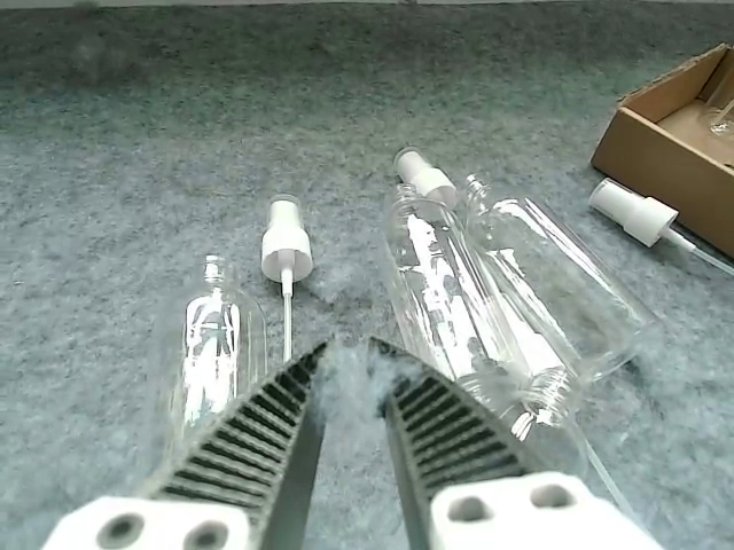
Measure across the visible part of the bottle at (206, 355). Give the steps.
True size ≈ 4.2 cm
Edges: (158, 359), (265, 351)
Size in pixels = sqrt((265 - 158)^2 + (359 - 351)^2) = 107 px
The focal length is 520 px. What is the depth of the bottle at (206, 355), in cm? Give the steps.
Depth = focal length * true size / size in pixels = 520 * 4.2 / 107 = 20.4 cm
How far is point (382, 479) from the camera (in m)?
0.19
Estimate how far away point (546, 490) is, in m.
0.08
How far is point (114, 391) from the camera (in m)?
0.20
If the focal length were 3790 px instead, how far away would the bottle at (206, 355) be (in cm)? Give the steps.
Depth = focal length * true size / size in pixels = 3790 * 4.2 / 107 = 148.8 cm
